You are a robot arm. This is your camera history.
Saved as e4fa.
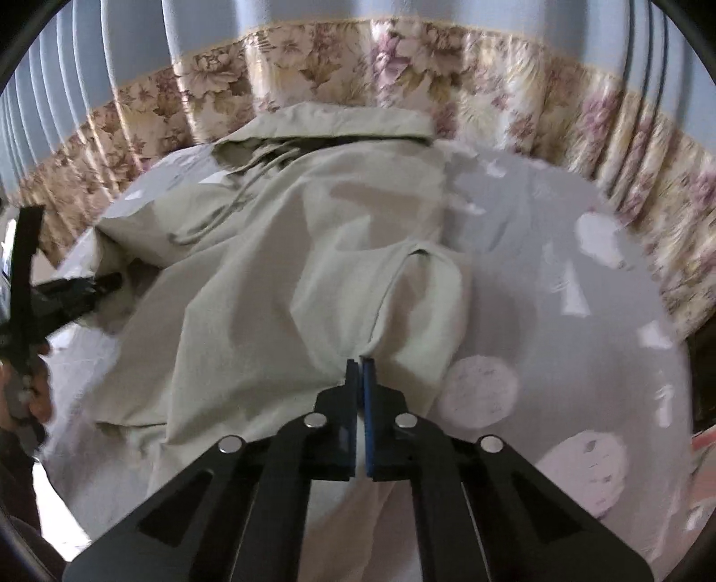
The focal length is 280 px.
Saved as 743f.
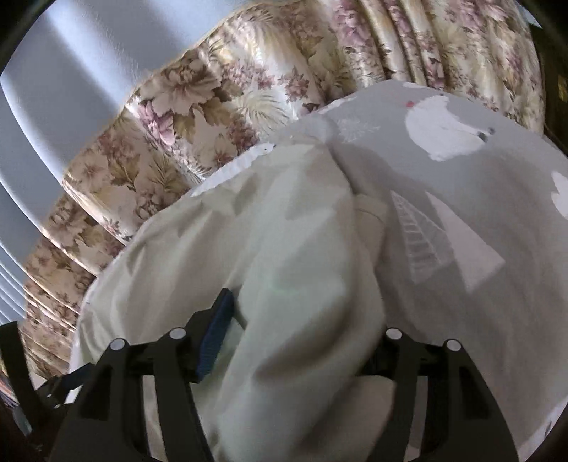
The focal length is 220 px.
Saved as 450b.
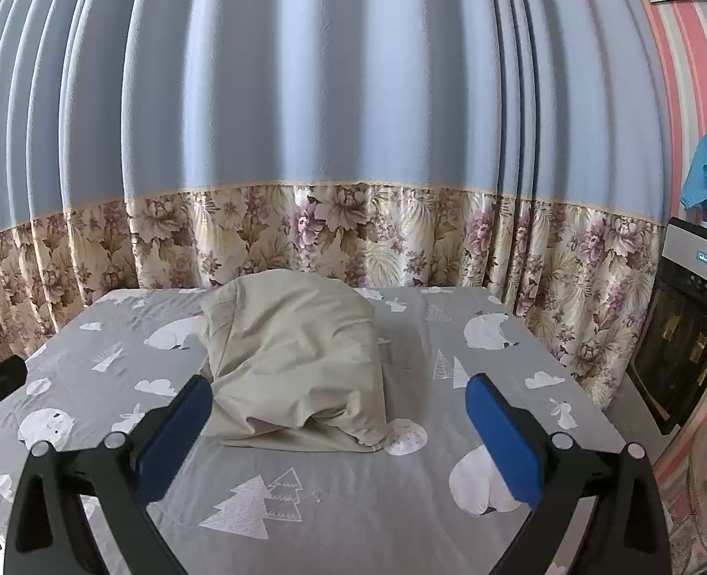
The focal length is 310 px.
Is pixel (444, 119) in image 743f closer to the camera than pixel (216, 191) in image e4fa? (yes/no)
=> Yes
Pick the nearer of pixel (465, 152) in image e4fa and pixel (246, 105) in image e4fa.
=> Pixel (465, 152) in image e4fa
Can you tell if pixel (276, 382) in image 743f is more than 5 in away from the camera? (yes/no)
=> No
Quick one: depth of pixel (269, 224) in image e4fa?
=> 6.3 in
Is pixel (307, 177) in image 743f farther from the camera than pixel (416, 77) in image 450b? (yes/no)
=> No
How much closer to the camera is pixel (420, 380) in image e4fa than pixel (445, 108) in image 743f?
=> 2.9 in
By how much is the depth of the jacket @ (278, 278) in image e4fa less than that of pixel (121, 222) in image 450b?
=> 22.2 in
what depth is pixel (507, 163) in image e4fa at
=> 15.1 in
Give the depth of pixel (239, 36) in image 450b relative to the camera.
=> 20.7 in
